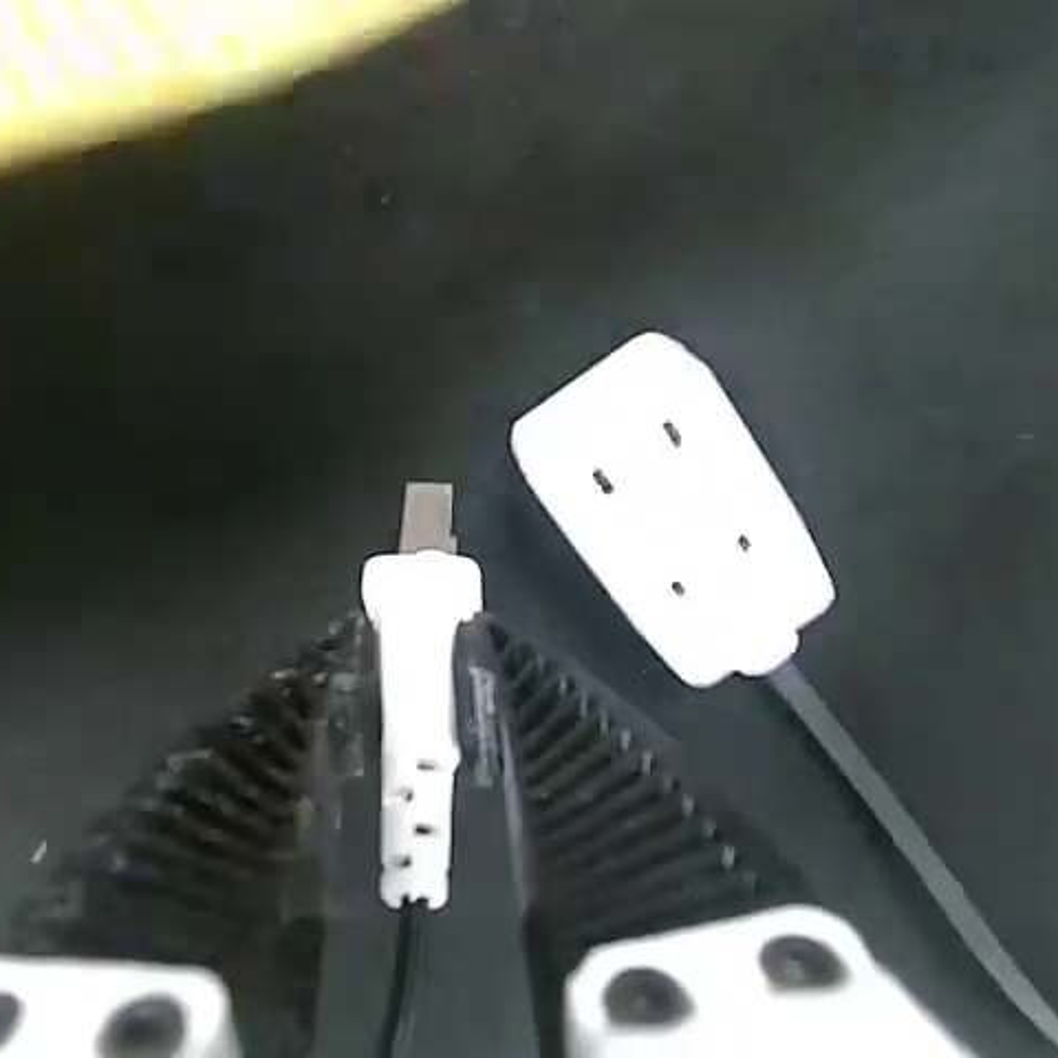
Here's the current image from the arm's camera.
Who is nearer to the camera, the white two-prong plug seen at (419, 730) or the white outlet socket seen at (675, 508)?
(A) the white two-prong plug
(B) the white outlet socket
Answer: A
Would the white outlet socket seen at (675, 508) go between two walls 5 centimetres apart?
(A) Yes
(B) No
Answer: A
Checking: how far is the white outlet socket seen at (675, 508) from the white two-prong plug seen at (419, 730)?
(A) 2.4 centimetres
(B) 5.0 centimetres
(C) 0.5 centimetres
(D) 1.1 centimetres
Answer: B
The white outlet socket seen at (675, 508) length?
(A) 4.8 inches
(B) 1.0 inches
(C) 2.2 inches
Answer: C
